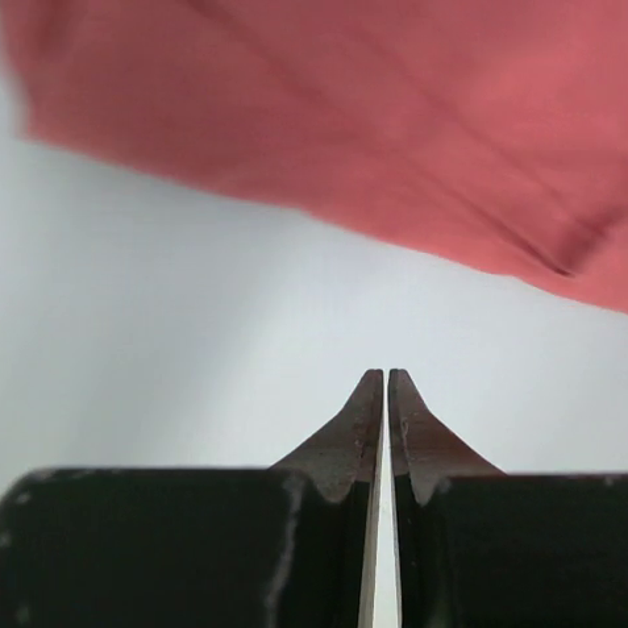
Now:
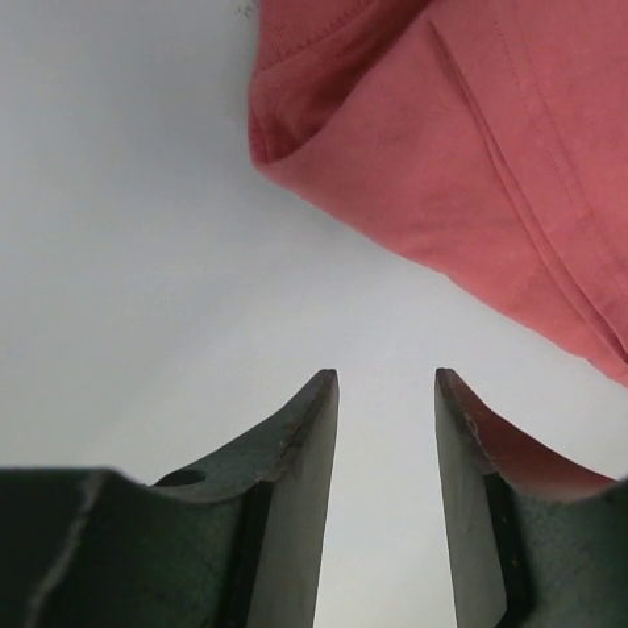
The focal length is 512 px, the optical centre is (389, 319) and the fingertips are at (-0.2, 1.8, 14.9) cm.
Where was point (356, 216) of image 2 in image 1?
[148, 161]
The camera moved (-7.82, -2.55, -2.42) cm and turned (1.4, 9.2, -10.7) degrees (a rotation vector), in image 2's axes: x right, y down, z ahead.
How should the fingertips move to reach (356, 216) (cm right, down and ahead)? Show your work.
Match in image 1: (148, 161)
Lens distortion: small
Corrected for the turn = (148, 161) rotated by (-1.4, -9.2, 10.7) degrees = (78, 108)
Shift in x = 78 - 356 = -278 px
Pixels from centre = 78 - 389 = -311 px
Depth = (focal length · move right - pixels from centre · move ahead) / shift = (512 · (-7.82) - (-311) · (-2.42)) / (-278) = (-4003.84 - 752.62) / (-278) = -4756.46 / (-278) = 17.1 cm
Right of the camera = (x - centre x) · depth / focal length = (356 - 389) · 17.1 / 512 = -1.1 cm
Down from the camera = (y - centre y) · depth / focal length = (216 - 319) · 17.1 / 512 = -3.4 cm
Offset = (right, down, depth) - fingertips = (-1.1, -3.4, 17.1) - (-0.2, 1.8, 14.9) = (-0.9, -5.2, 2.2) cm
Between the fingers? no
